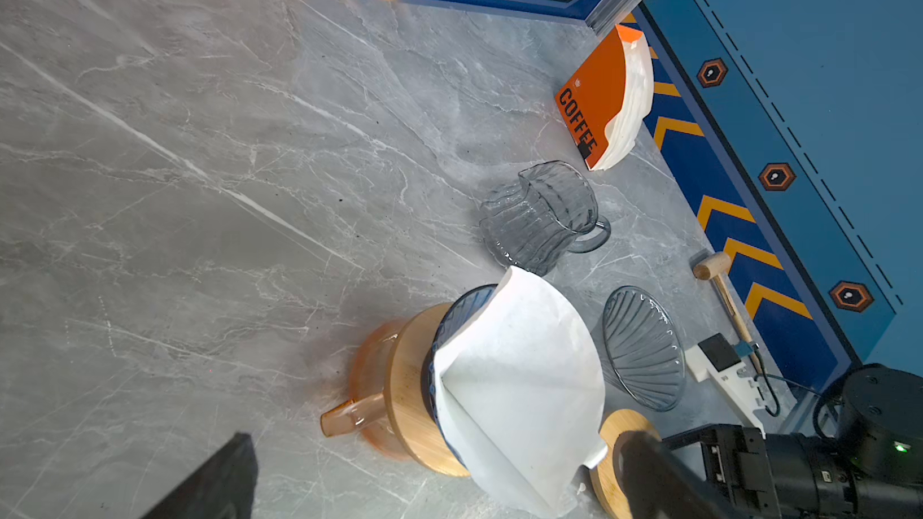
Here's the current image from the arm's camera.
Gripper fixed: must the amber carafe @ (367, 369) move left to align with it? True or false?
false
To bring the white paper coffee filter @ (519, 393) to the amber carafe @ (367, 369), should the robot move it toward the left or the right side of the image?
left
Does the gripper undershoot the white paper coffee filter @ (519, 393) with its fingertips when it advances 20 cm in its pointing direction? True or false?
false
